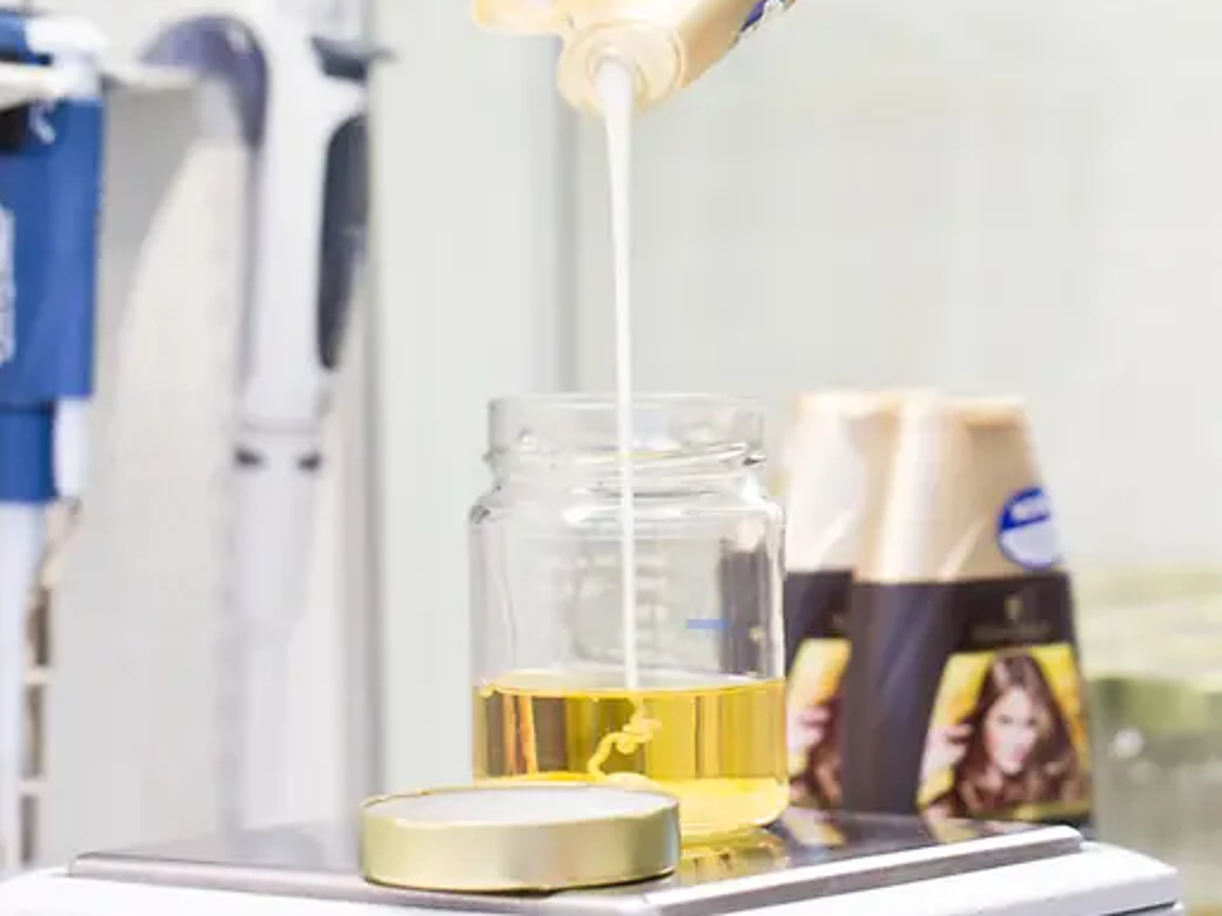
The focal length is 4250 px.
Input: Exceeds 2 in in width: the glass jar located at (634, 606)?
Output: yes
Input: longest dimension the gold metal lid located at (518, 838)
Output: close to 2.5 in
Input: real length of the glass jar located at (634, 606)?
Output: It comes to about 3.9 in.
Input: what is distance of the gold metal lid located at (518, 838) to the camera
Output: About 32.6 in.
